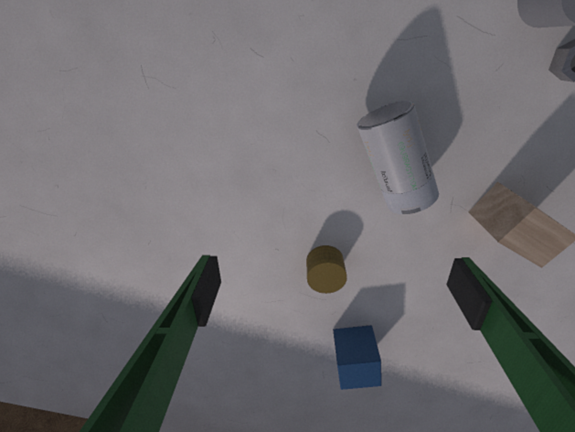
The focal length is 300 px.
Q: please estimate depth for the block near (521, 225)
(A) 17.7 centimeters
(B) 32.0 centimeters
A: A
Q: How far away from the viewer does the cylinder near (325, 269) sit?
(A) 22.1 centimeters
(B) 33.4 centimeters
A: A
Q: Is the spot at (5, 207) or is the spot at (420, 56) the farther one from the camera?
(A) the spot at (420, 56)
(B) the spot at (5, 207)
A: B
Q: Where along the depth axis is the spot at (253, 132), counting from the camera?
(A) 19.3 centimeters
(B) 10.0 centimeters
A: A
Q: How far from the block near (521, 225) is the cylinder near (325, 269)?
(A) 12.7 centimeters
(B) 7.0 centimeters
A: A
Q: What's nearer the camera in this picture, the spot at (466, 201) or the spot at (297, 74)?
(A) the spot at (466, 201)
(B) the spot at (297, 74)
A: B
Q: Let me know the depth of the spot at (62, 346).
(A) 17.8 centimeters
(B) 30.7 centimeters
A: B
